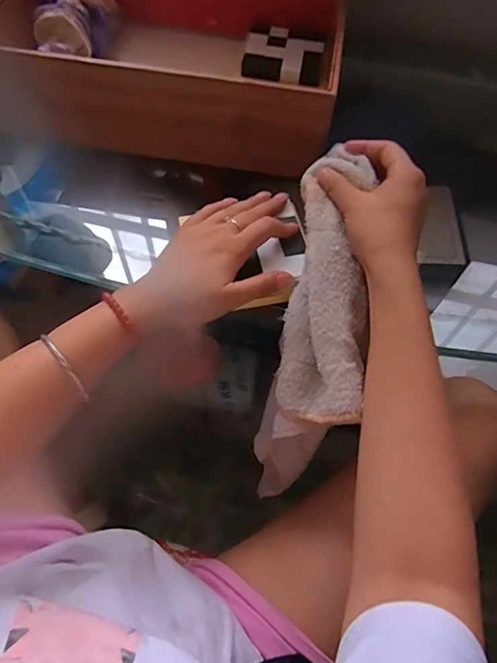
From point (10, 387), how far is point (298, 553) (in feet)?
1.008

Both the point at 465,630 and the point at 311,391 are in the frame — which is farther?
the point at 311,391

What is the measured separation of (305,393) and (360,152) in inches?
8.63

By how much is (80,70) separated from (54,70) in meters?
0.027

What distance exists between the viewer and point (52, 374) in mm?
334

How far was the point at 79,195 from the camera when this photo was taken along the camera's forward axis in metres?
0.624

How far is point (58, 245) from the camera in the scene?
1.937 feet

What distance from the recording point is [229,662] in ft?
1.220

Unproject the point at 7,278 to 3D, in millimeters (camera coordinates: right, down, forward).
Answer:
(-293, -65, 567)

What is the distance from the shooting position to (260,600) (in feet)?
1.455

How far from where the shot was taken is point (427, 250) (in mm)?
554

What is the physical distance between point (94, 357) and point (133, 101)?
0.266 meters

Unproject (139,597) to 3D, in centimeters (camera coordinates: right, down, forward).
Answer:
(-8.9, 21.7, 38.2)

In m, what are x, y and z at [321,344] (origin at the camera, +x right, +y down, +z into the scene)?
(0.058, 0.010, 0.373)

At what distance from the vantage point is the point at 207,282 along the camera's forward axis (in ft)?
1.224

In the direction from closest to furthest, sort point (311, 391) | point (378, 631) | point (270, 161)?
point (378, 631)
point (311, 391)
point (270, 161)

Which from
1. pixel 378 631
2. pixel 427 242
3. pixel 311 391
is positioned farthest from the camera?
pixel 427 242

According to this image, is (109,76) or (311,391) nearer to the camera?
(311,391)

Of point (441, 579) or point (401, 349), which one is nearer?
point (441, 579)

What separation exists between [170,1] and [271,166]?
0.366m

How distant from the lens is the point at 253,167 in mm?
511

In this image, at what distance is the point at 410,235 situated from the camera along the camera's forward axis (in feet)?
1.176

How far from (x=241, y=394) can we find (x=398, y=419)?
472mm
